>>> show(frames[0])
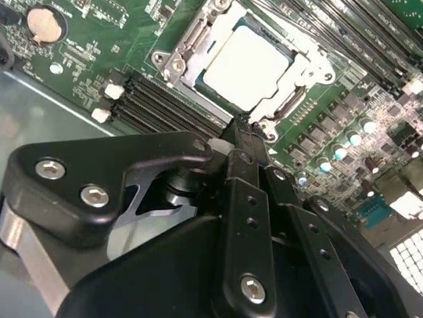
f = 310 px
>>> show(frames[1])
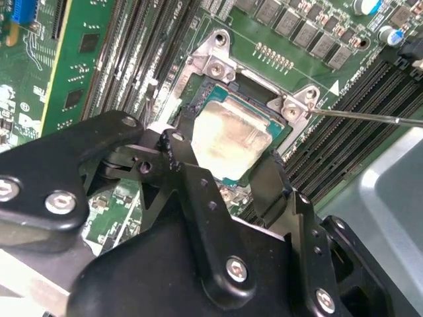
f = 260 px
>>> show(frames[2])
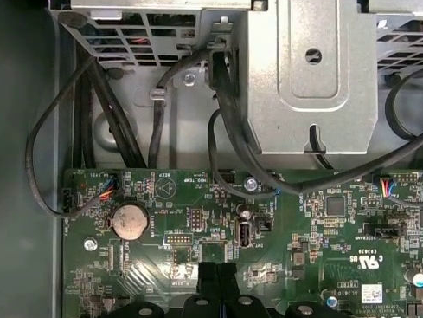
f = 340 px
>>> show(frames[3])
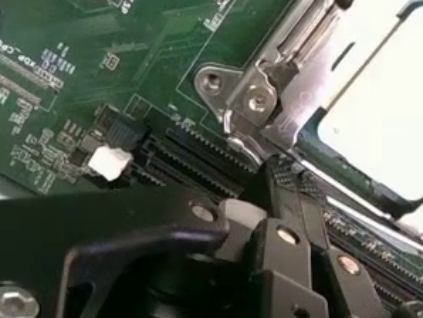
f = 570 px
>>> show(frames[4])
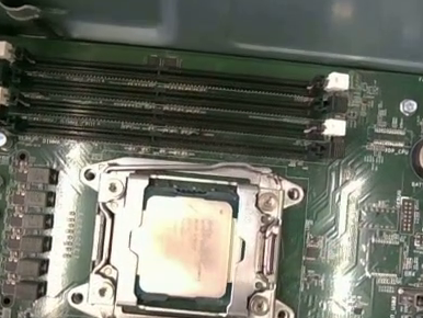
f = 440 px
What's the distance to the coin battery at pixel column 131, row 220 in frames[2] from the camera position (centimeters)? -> 19.6 cm
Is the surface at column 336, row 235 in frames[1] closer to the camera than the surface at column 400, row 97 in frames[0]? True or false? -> True
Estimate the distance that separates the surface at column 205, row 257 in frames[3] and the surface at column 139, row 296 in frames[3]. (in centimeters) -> 1.4 cm
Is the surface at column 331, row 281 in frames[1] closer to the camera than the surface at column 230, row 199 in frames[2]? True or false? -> True
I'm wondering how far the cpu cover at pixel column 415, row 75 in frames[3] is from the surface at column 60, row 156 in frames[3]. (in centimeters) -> 10.3 cm
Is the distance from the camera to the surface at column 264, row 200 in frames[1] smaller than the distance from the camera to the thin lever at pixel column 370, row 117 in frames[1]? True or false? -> False
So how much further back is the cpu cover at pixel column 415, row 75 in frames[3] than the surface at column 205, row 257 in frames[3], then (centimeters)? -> 3.3 cm
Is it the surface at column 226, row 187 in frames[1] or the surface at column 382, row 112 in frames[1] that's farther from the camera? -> The surface at column 226, row 187 in frames[1]
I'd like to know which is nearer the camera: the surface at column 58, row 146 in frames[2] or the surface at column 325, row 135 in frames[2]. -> The surface at column 325, row 135 in frames[2]
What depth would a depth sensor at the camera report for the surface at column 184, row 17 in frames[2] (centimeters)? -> 13.4 cm
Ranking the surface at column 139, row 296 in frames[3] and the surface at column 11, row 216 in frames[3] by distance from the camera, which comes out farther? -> The surface at column 139, row 296 in frames[3]
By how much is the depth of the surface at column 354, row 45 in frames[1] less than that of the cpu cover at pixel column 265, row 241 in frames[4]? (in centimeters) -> 6.8 cm
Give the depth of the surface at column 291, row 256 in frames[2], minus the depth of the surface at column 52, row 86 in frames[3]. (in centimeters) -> 4.7 cm
